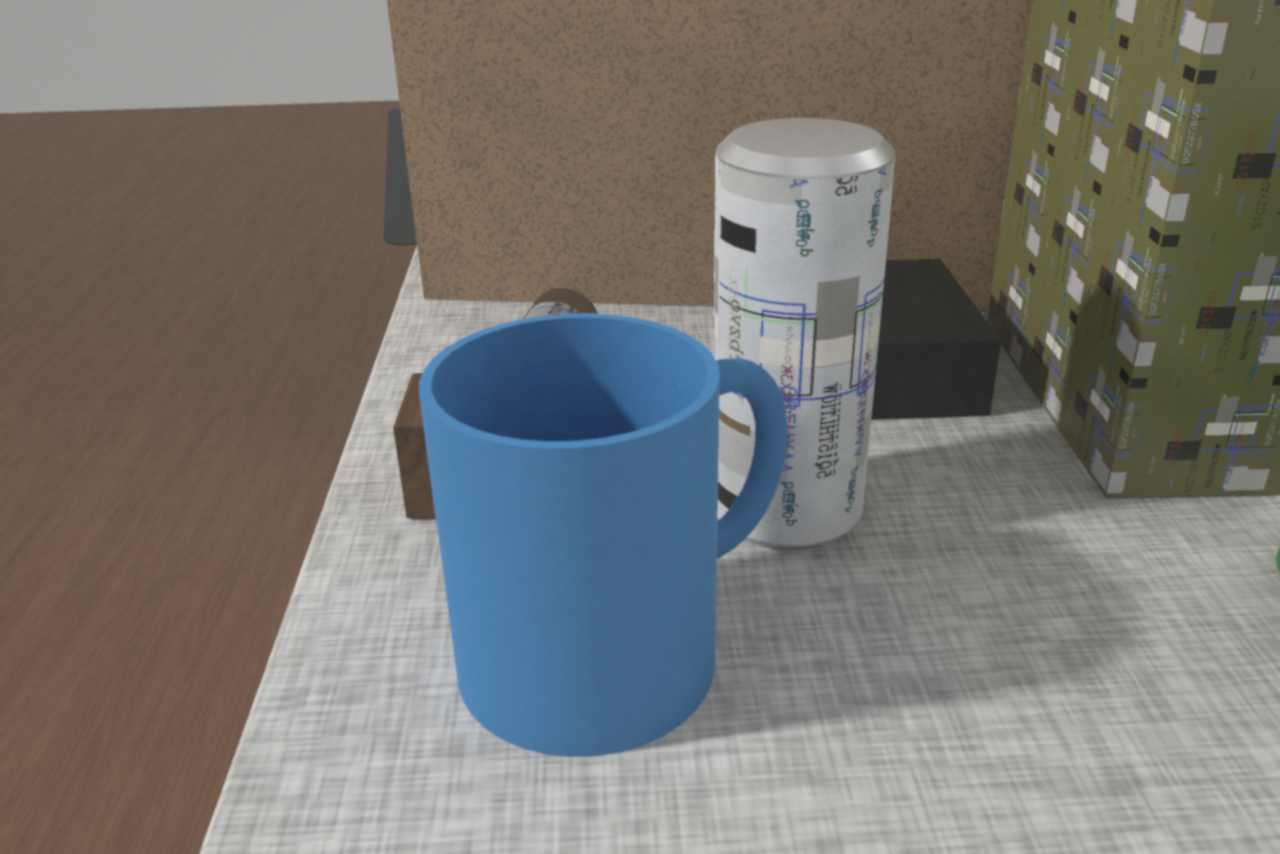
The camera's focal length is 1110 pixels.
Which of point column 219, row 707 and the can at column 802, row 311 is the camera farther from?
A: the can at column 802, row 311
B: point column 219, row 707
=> B
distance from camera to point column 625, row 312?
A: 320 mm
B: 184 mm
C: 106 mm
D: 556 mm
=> D
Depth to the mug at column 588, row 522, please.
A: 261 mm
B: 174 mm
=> A
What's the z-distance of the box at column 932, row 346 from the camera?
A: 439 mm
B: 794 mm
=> A
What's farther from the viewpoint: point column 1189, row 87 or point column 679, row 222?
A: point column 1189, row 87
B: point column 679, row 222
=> B
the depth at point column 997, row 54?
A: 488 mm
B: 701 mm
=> A
